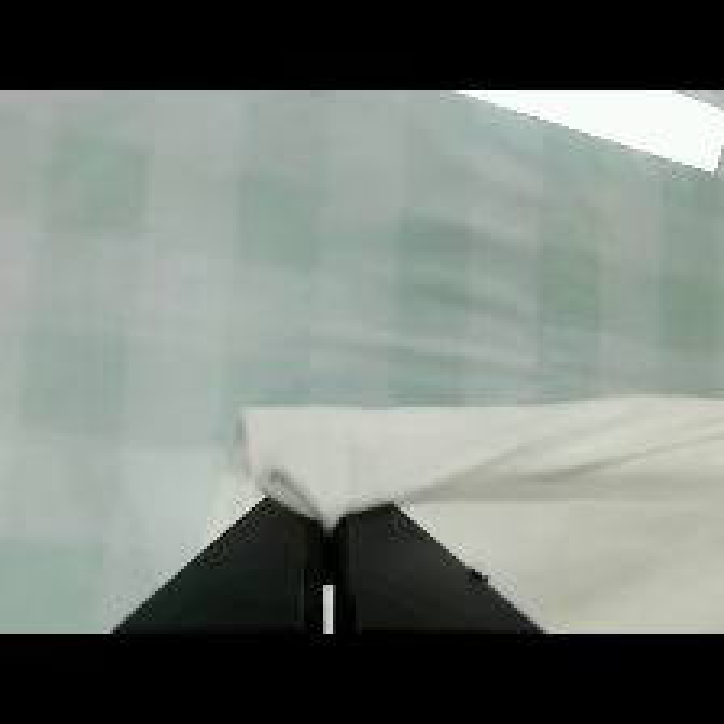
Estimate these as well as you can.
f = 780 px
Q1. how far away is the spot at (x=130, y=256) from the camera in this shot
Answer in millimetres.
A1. 327 millimetres.

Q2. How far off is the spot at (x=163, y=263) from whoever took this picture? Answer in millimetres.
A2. 331 millimetres.

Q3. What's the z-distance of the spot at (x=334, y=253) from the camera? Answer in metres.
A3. 0.359 metres.

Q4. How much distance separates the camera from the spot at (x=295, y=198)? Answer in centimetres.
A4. 35.7 centimetres.

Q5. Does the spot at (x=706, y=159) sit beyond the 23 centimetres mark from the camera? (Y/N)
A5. Y.

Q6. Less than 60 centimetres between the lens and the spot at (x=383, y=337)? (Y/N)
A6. Y.

